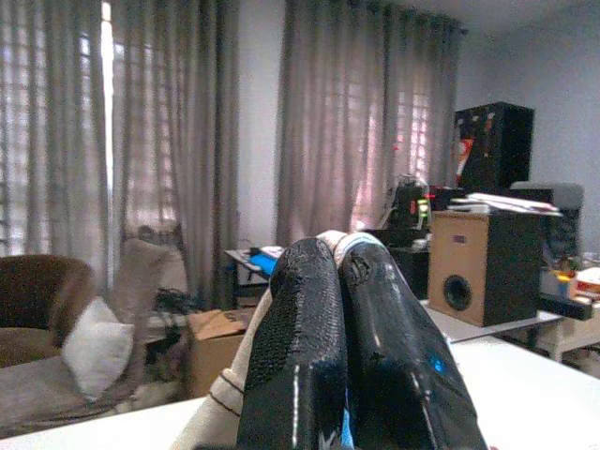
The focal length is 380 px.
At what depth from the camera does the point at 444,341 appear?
0.068m

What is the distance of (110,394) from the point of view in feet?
3.974

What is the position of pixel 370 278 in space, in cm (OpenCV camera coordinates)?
(1.4, 1.0, 7.6)

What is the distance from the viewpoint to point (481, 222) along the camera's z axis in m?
1.038

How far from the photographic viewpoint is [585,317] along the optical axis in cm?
106.5

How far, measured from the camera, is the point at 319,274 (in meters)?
0.078

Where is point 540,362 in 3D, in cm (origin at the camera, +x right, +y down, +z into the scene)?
(56.0, 31.7, 88.3)

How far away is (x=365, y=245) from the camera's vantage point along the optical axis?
0.089 m

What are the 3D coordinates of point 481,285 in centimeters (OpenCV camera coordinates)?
(50.0, 16.3, 105.0)

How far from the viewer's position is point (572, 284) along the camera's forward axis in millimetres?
1173

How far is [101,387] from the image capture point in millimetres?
1190

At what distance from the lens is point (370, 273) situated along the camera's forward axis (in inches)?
3.05
